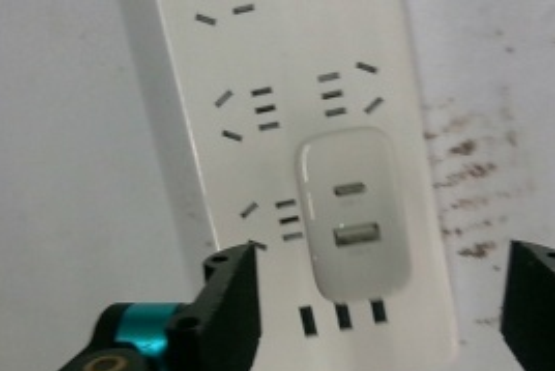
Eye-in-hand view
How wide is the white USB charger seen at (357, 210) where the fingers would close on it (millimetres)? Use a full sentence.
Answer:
In reality, the white USB charger seen at (357, 210) is 37 millimetres wide.
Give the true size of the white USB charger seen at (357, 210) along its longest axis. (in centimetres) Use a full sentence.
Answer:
The longest visible dimension of the white USB charger seen at (357, 210) is 6.5 centimetres.
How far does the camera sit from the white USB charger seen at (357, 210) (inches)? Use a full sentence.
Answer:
Relative to the camera, the white USB charger seen at (357, 210) sits at a depth of 6.7 inches.
